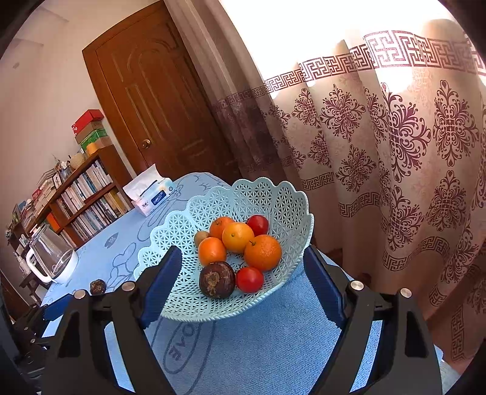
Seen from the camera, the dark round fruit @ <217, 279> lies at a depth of 7.0 inches.
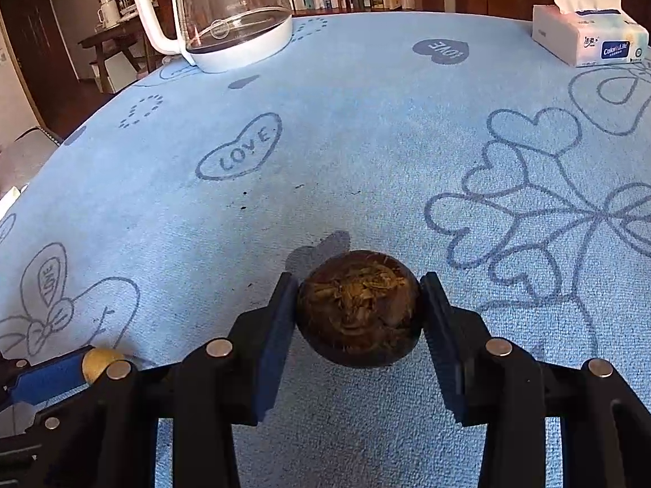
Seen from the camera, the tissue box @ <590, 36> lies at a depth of 10.8 inches.
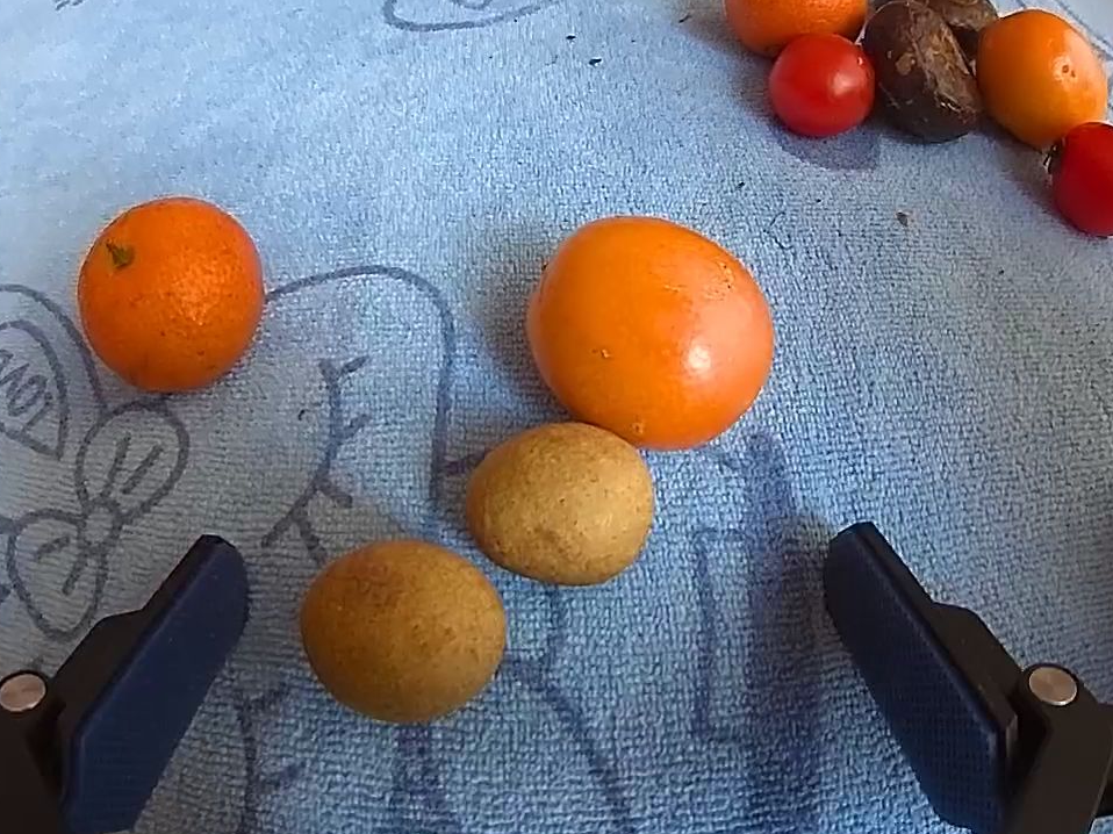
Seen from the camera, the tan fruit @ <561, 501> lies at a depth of 3.9 inches.
